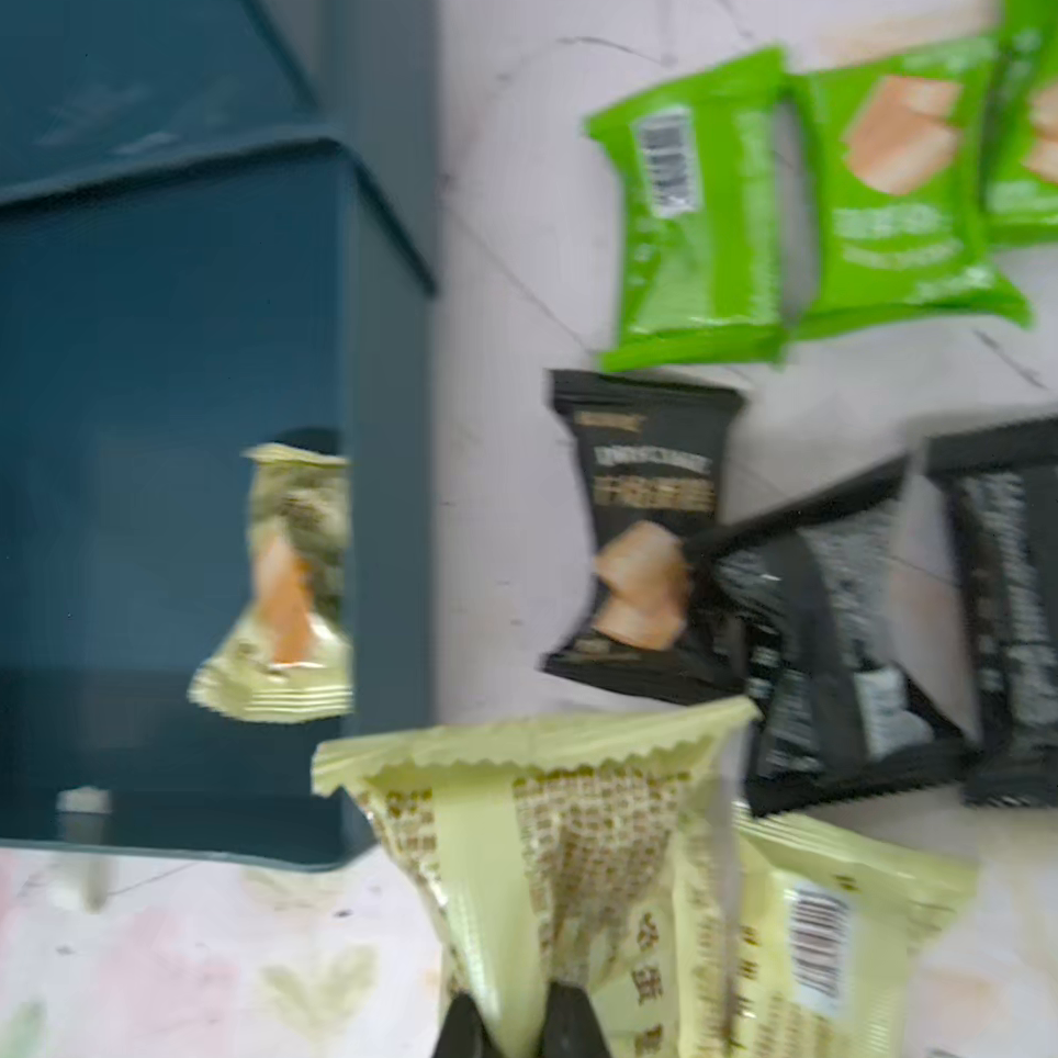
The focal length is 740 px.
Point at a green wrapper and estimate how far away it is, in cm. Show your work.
Pixel: (889, 114)
Edges: (893, 53), (911, 318)
Size in pixels = √((911 - 893)² + (318 - 53)²) = 266 px
Real size ≈ 6.8 cm
Distance = focal length × real size / size in pixels = 740 × 6.8 / 266 = 18.9 cm
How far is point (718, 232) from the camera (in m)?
0.191
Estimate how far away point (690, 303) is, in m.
0.190
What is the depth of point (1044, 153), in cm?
17.6
